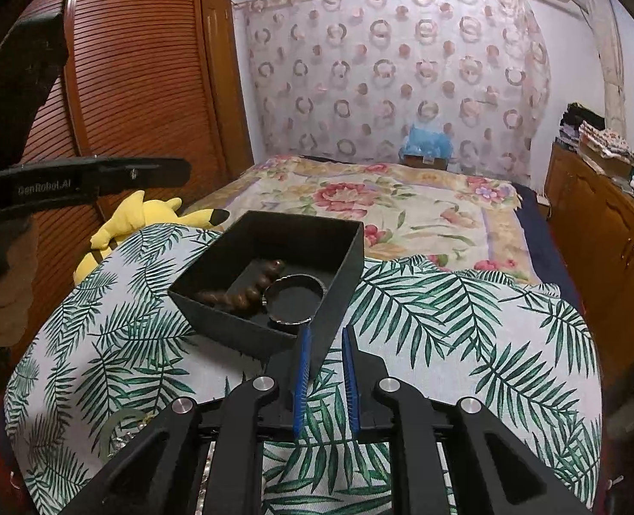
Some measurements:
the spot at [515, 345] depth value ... 167 millimetres
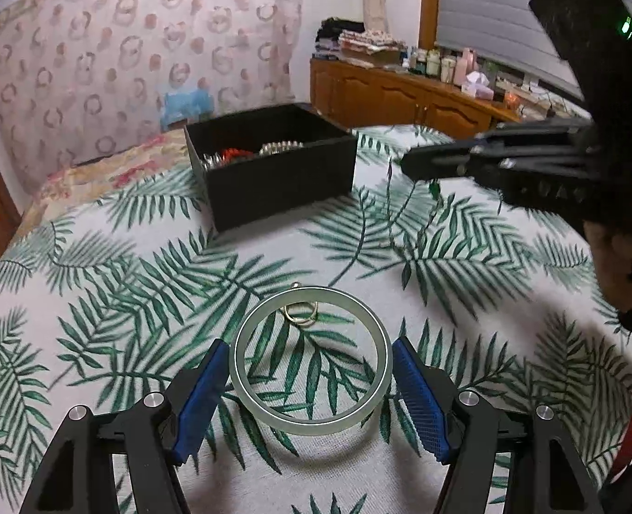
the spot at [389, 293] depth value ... 181 millimetres
